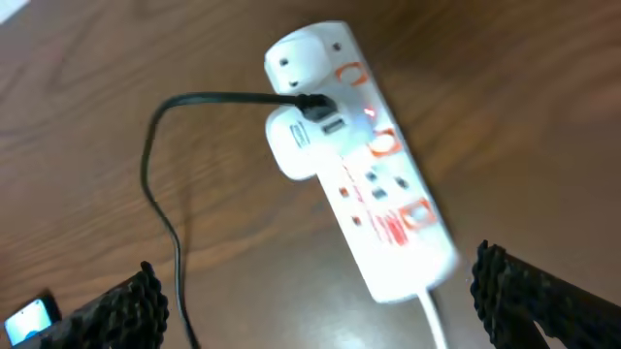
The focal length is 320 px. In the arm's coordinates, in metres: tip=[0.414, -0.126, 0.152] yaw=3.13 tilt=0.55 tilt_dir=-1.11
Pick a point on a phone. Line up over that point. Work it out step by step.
Phone: at (37, 315)
Where the gripper would land: (358, 231)
Error right in the picture ≈ -0.348 m
Error up in the picture ≈ -0.109 m
Picture right, in the arm's axes = (cos(yaw), sin(yaw)) = (cos(3.13), sin(3.13)) = (-1.000, 0.012)
Picture up, in the arm's axes = (-sin(yaw), cos(yaw)) = (-0.012, -1.000)
Move = error right · picture right + error up · picture up = -0.348 · (-1.000, 0.012) + (-0.109) · (-0.012, -1.000) = (0.349, 0.105) m
Goal = tip + move = (0.414, -0.126) + (0.349, 0.105) = (0.763, -0.021) m
Length of the move = √(0.349² + 0.105²) = 0.364 m
Lined up before the move (within 0.02 m)? 0.364 ≥ 0.02, so no
